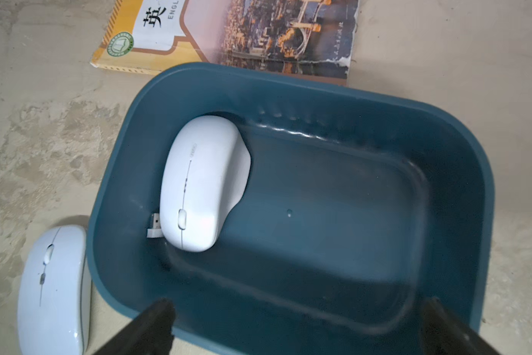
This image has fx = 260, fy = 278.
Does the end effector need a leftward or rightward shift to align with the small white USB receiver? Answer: Left.
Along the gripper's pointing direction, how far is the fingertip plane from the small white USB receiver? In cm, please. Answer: 11.4 centimeters.
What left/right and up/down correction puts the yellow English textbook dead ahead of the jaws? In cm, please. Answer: Left: 6.8 centimeters and up: 10.9 centimeters.
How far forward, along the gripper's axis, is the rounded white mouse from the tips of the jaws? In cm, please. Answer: 12.0 centimeters.
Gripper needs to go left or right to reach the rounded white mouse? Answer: Left.
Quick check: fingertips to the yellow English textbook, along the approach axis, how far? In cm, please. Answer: 23.6 centimeters.
